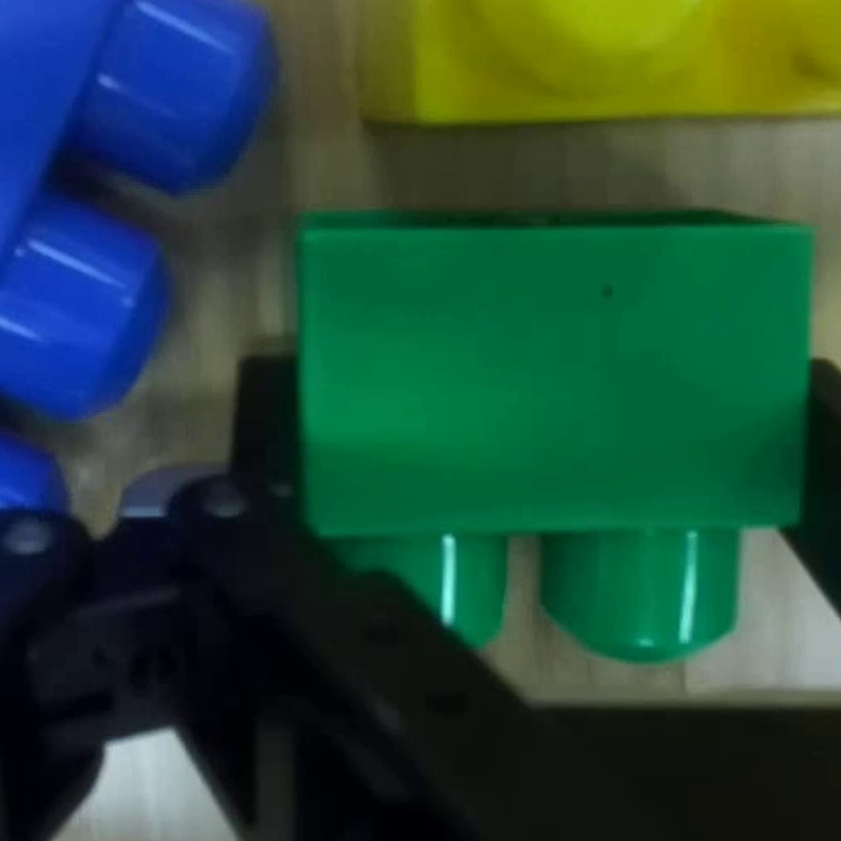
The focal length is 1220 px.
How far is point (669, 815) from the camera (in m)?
0.084
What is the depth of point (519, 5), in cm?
11.8
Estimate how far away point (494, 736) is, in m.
0.082
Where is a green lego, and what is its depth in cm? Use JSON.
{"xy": [553, 359], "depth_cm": 14.1}
